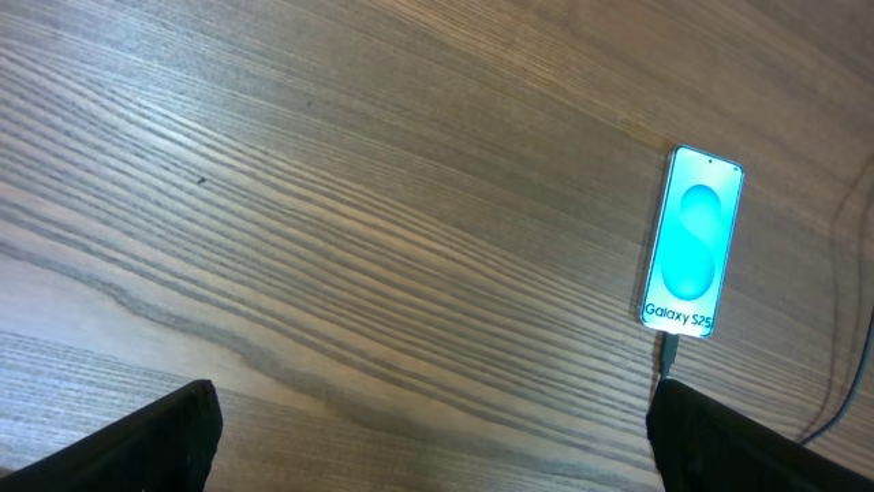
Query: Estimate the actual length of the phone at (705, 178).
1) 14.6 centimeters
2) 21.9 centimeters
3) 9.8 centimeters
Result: 1
